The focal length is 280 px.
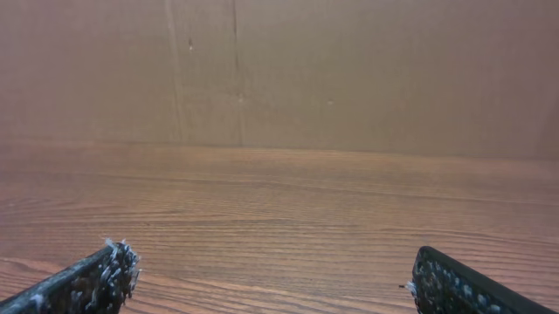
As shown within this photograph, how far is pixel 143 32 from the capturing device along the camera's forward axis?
0.588 metres

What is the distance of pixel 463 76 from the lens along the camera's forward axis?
0.531m

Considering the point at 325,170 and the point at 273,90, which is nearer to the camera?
the point at 325,170

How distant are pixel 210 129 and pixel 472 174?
54.3 centimetres

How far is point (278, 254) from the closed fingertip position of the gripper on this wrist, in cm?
26.9

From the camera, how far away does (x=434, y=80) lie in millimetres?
543

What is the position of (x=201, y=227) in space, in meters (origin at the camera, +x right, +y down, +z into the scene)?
(-0.107, 0.101, 0.400)

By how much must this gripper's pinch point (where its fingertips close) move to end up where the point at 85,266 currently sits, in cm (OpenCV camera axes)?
(-5.0, -0.6, -2.1)

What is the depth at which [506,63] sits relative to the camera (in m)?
0.512

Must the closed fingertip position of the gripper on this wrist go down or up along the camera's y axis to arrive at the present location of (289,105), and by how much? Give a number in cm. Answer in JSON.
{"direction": "up", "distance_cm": 14.1}

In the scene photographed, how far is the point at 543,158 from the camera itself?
0.571 m

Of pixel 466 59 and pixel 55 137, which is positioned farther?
pixel 55 137

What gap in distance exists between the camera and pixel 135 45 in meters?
0.602

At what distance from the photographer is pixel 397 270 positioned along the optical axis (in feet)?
1.056

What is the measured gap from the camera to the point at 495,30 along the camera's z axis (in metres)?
0.494

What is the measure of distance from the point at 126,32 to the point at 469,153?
767 millimetres

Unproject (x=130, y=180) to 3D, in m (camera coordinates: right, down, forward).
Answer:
(-0.273, 0.046, 0.525)

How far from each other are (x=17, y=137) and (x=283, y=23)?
2.508 ft

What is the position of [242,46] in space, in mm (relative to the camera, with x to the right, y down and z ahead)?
(-70, -220, 571)

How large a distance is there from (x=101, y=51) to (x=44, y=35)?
13.7 cm

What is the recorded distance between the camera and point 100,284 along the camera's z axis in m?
0.075

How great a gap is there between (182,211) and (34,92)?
0.569 m

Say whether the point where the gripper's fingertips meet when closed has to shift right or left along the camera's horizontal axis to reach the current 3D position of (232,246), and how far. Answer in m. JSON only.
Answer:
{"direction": "left", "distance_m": 0.057}

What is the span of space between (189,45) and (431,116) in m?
0.518

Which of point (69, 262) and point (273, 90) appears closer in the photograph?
point (69, 262)

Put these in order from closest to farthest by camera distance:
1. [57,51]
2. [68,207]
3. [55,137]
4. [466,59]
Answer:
[68,207]
[466,59]
[57,51]
[55,137]

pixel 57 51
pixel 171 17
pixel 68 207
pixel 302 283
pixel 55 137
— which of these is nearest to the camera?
pixel 302 283
